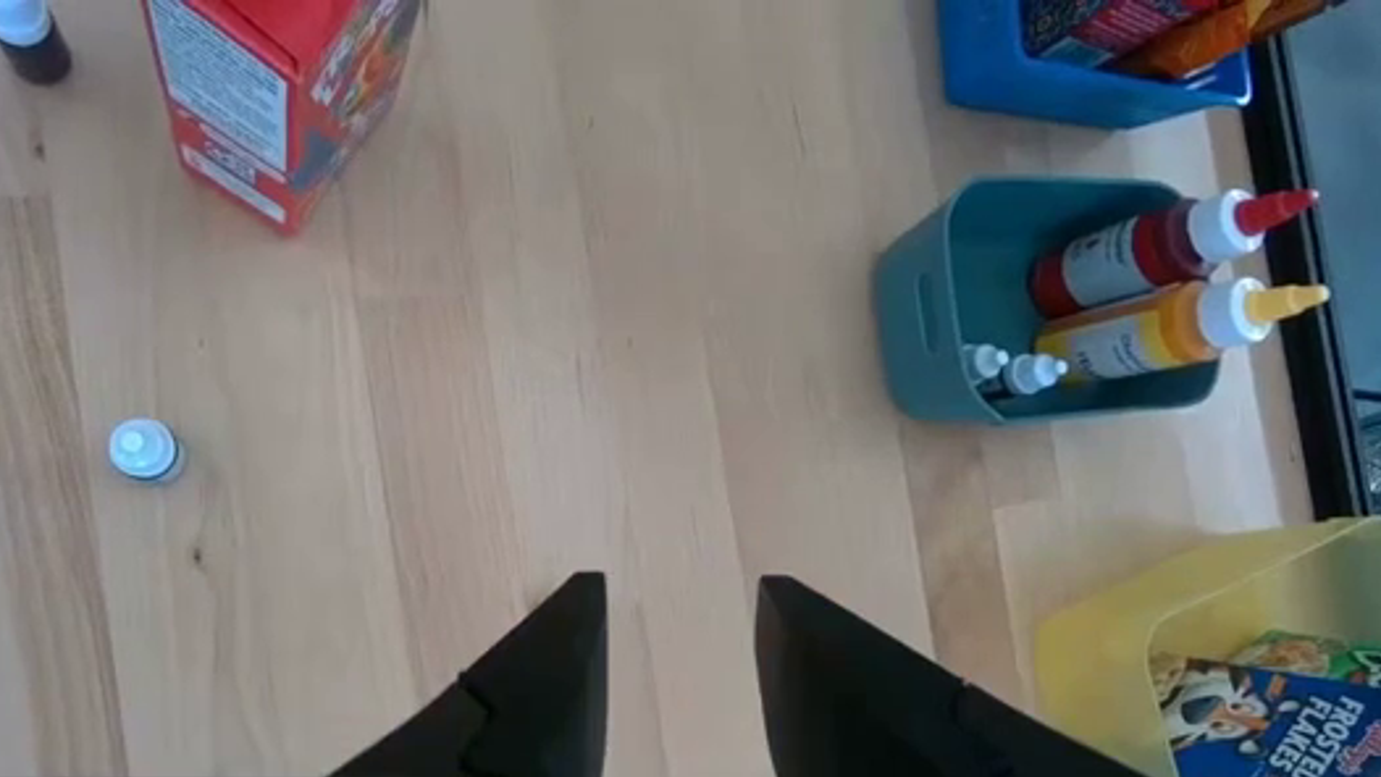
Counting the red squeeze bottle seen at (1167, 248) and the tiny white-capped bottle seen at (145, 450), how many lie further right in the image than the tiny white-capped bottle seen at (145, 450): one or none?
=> one
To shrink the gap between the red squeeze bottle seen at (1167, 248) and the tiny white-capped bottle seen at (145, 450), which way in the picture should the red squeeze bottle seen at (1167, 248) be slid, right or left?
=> left
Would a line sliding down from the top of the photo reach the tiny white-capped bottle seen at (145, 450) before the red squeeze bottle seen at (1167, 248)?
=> no
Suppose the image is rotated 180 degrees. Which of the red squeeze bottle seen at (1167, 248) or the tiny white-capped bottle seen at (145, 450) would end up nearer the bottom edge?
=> the red squeeze bottle
